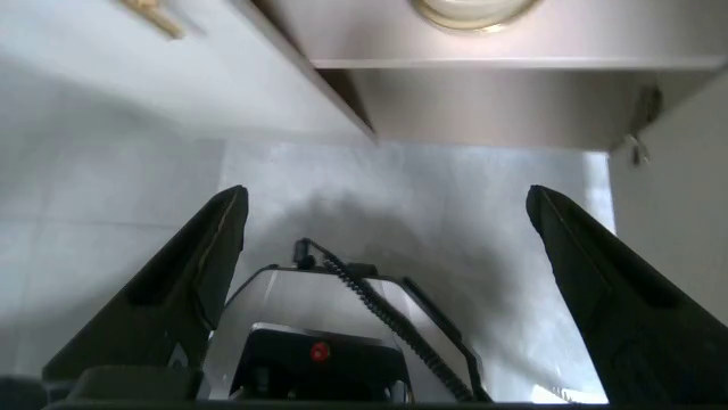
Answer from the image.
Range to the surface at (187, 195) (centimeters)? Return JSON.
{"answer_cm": 86.2}
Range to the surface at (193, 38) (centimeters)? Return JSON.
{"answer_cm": 34.7}
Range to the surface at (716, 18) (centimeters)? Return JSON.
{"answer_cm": 29.8}
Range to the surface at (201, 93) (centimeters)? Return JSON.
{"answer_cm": 52.4}
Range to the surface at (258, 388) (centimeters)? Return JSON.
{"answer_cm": 59.4}
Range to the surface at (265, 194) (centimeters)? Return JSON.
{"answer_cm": 89.6}
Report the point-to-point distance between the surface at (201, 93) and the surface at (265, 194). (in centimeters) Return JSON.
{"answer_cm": 39.4}
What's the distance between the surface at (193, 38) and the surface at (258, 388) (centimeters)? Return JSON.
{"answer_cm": 51.5}
